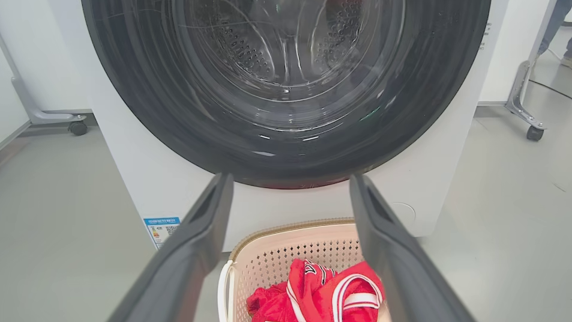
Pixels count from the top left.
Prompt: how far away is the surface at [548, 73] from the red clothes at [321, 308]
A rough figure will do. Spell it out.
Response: one hundred ninety centimetres

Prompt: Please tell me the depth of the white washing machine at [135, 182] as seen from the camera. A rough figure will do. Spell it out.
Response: fifty centimetres

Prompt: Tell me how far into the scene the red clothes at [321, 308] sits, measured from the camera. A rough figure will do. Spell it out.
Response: forty-two centimetres

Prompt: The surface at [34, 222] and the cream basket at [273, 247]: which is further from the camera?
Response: the surface at [34, 222]

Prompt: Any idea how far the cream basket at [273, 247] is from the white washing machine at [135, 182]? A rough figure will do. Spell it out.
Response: twenty-six centimetres

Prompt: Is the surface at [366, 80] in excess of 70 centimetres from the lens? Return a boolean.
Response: false

